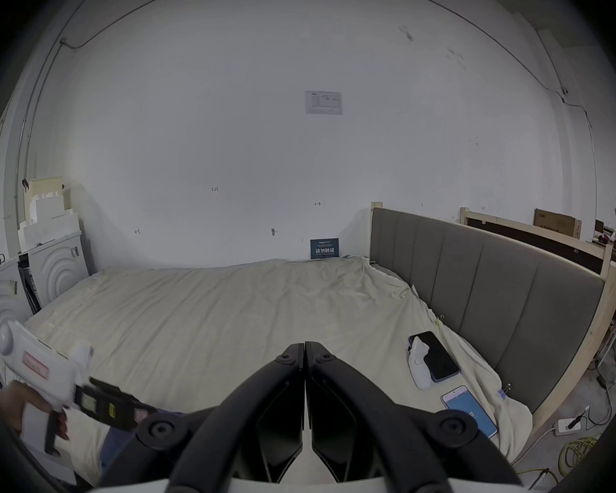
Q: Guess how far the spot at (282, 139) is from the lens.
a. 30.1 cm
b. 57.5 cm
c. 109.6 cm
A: c
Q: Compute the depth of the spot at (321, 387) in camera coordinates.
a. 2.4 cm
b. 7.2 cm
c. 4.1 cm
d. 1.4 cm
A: b
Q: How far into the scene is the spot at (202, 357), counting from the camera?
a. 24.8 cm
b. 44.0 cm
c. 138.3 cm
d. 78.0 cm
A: b
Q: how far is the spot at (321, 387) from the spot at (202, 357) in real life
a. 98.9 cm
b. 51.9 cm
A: b
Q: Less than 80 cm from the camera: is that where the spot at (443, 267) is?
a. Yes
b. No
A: a
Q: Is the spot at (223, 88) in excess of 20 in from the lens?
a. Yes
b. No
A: a
